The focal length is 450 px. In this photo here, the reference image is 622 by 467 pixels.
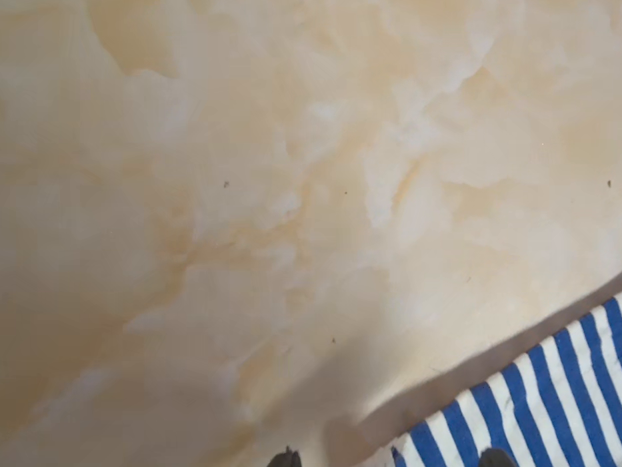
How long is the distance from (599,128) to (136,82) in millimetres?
123

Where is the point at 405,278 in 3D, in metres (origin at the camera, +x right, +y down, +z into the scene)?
(0.025, 0.011, 0.114)

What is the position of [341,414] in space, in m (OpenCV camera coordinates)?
(0.009, 0.042, 0.113)

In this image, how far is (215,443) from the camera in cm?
10.9

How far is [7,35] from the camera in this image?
10.0cm

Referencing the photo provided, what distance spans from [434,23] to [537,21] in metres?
0.03

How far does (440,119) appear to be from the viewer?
113 millimetres

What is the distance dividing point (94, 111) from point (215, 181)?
2.7 cm

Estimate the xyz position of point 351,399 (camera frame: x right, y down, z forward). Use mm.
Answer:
(11, 39, 113)

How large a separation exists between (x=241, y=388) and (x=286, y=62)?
7.2cm

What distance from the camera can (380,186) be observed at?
0.366ft

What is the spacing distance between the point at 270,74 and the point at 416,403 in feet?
0.28

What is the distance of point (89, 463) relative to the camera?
106 millimetres

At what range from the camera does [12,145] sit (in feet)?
0.33

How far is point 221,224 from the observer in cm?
10.7

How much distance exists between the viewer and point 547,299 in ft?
0.39

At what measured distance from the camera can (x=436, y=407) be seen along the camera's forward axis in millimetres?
117

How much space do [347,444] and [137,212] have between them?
2.84 inches
